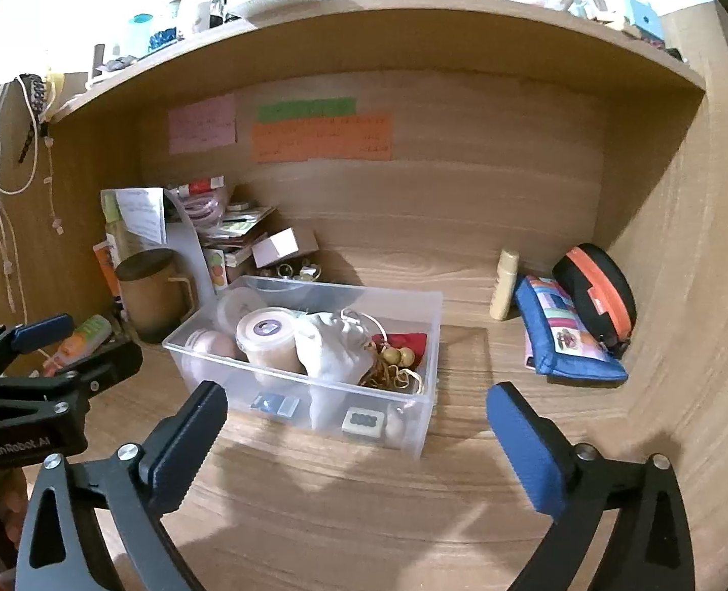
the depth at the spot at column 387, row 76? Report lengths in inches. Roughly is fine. 14 inches
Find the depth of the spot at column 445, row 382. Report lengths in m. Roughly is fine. 0.33 meters
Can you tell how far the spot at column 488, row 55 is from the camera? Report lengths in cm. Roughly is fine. 25 centimeters
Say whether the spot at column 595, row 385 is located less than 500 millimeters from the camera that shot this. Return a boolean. true
